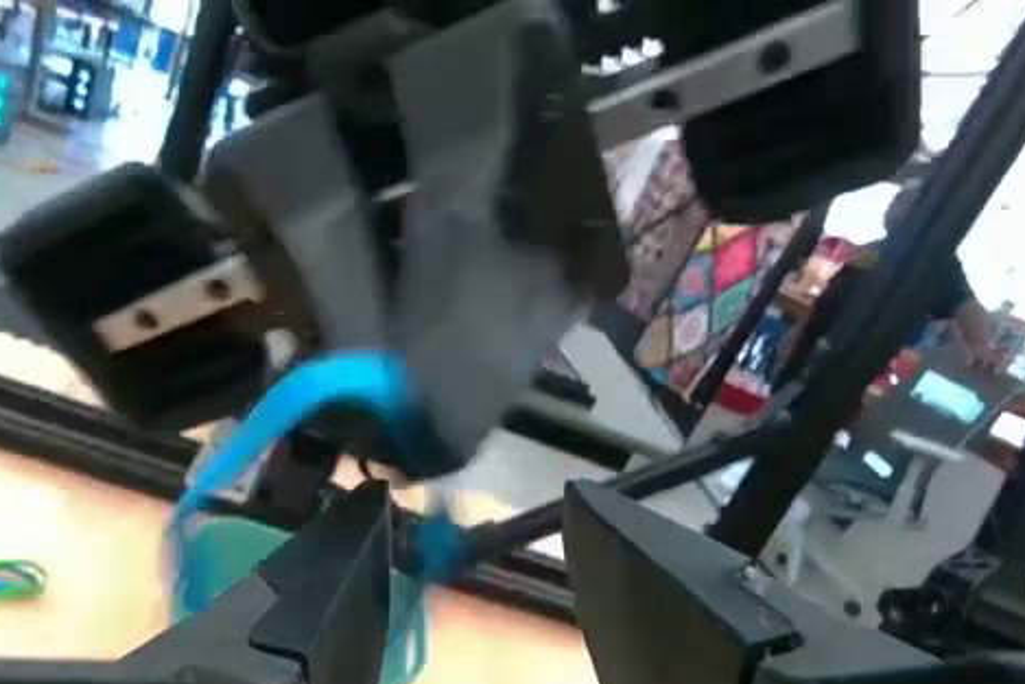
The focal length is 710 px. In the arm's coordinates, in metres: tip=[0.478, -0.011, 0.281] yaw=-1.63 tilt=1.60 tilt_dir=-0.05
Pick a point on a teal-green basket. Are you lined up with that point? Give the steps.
Teal-green basket: at (234, 543)
Going straight down, the gripper lands at: (478, 523)
Gap right in the image ≈ -0.056 m
Gap up in the image ≈ 0.312 m (as if seen from straight overhead; perspective puts the point's pixel below the landing spot)
Image right, in the arm's axes = (cos(yaw), sin(yaw)) = (cos(-1.63), sin(-1.63)) = (-0.059, -0.998)
Image up, in the arm's axes = (-sin(yaw), cos(yaw)) = (0.998, -0.059)
Move = gap right * image right + gap up * image up = -0.056 * (-0.059, -0.998) + 0.312 * (0.998, -0.059) = (0.315, 0.037) m
Target = tip + move = (0.478, -0.011) + (0.315, 0.037) = (0.793, 0.026) m
Length of the move = sqrt(0.315^2 + 0.037^2) = 0.317 m
Lined up (within 0.02 m)? 0.317 >= 0.02, so no
